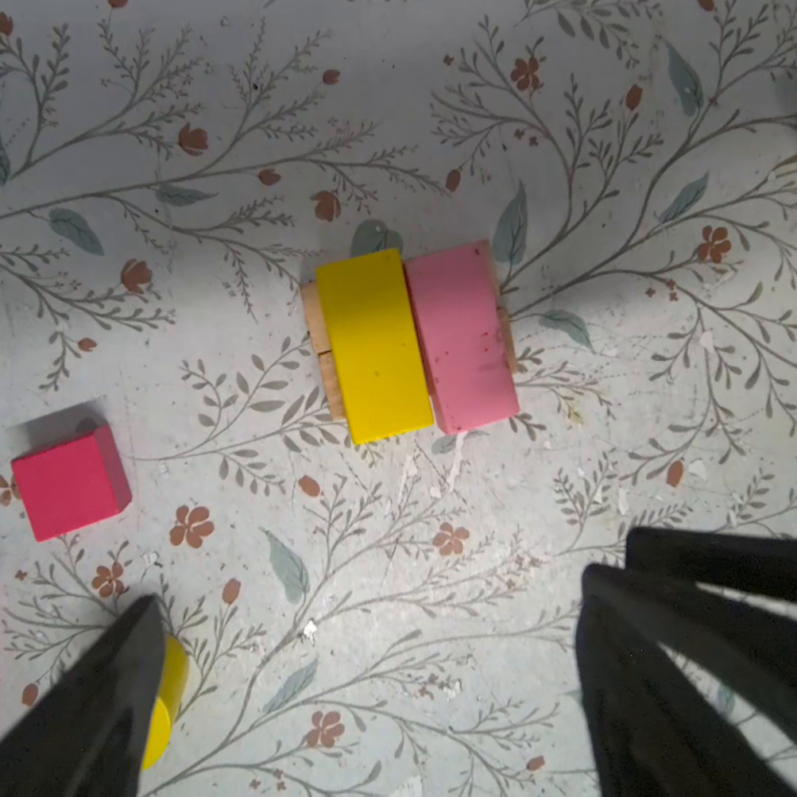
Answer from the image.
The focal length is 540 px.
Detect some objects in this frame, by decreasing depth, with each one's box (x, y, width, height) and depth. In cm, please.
1. pink block: [12, 424, 120, 118], 19.1 cm
2. pink block: [404, 242, 116, 193], 19.0 cm
3. yellow block: [316, 249, 118, 195], 18.7 cm

